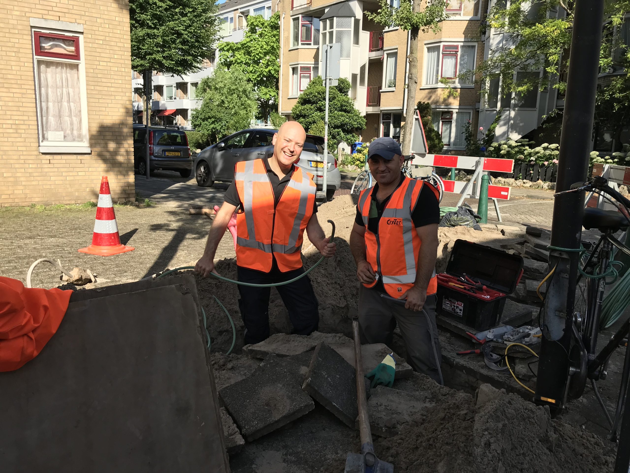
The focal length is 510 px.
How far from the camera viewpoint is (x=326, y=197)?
14.7 meters

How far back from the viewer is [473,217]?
29.1 feet

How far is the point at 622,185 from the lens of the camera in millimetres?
12781

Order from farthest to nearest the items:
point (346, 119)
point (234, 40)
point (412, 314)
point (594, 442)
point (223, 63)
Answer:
1. point (234, 40)
2. point (223, 63)
3. point (346, 119)
4. point (412, 314)
5. point (594, 442)

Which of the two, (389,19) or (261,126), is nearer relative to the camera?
(389,19)

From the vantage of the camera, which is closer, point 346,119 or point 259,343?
point 259,343

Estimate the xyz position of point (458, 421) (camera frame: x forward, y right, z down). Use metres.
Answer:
(2.56, 0.72, 0.92)

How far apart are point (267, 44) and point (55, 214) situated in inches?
1517

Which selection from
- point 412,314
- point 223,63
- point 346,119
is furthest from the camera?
point 223,63

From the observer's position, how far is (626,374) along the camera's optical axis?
9.18 feet

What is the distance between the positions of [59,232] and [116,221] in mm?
1535

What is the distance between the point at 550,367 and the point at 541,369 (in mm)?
68

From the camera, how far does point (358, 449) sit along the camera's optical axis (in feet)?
9.20

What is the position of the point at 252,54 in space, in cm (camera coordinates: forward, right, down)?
(4538, -554, -1604)

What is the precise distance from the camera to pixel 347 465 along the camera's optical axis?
7.73 feet

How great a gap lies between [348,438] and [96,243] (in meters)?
5.97

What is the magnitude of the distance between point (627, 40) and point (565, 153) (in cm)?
2519

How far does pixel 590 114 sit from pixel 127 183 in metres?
10.7

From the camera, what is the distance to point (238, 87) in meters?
38.5

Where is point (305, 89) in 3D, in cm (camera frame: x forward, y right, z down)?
(3075, -55, -876)

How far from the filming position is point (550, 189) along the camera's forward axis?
20.8 m

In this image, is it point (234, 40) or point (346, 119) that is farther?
point (234, 40)

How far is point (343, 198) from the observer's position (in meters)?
8.71
